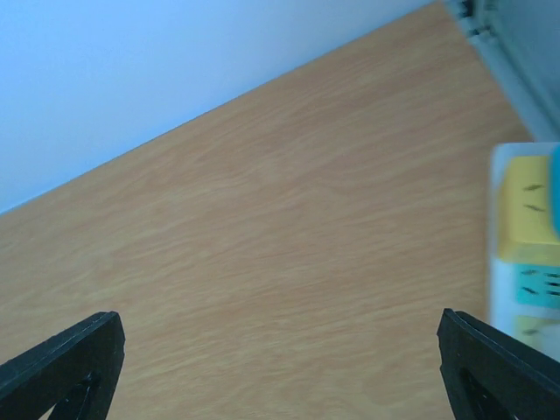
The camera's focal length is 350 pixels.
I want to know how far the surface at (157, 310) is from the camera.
Around 397 mm
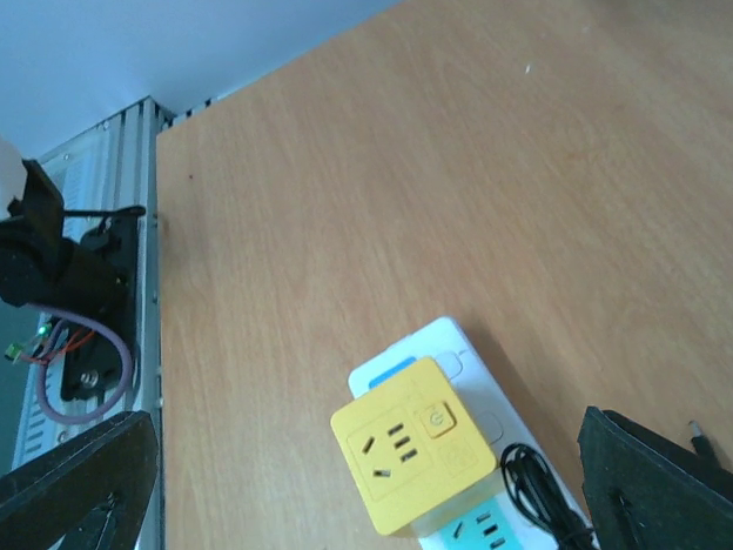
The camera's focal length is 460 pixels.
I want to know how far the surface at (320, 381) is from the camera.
Around 332 mm
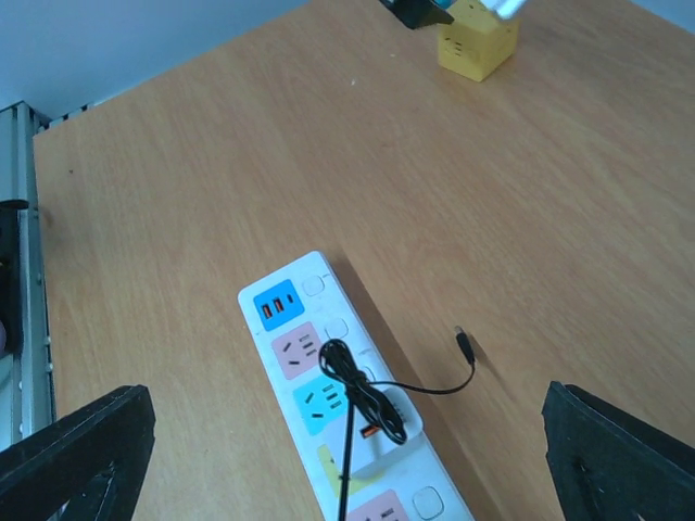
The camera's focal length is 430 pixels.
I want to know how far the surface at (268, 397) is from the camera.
Around 328 mm
